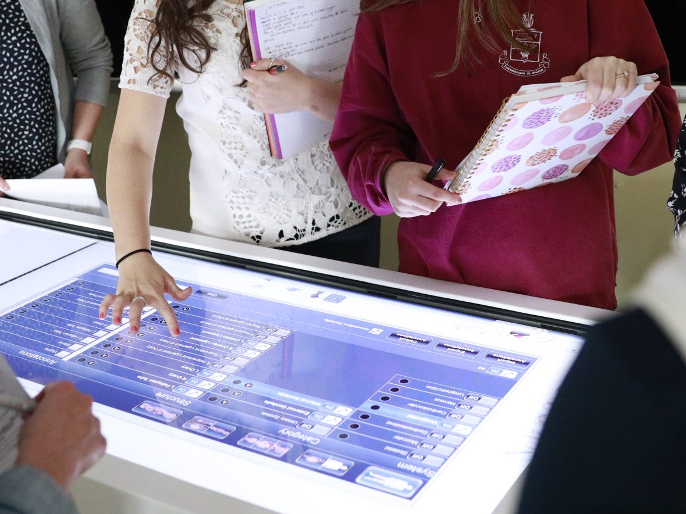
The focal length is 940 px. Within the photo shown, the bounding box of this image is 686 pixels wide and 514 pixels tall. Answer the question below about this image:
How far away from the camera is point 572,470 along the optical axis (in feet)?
1.13

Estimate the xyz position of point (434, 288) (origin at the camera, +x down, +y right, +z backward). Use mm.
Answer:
(42, 126, -1282)

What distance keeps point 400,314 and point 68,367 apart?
1.37 ft

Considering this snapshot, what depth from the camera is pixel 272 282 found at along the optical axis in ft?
4.49

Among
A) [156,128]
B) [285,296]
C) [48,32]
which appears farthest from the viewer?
[48,32]

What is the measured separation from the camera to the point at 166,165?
3.14 m

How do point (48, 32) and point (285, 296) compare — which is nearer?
point (285, 296)

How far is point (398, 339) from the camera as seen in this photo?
116 centimetres

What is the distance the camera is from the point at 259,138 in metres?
1.64

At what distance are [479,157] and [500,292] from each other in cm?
19

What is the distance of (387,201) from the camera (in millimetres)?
1447

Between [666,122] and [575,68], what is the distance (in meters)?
0.18

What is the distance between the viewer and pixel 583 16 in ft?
4.53

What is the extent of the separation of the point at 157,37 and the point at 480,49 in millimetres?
537

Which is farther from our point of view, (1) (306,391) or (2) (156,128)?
(2) (156,128)

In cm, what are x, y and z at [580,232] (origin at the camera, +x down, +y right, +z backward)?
(-4, 38, -147)

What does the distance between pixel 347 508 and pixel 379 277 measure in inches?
19.8

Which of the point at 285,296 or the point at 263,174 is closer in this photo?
the point at 285,296

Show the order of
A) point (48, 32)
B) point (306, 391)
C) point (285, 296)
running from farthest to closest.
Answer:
point (48, 32) > point (285, 296) > point (306, 391)

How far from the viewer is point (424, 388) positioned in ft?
3.46

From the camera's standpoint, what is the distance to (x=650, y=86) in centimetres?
125

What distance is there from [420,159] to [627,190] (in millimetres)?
1289

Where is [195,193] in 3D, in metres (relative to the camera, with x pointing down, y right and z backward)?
(-0.12, -0.27, -1.78)
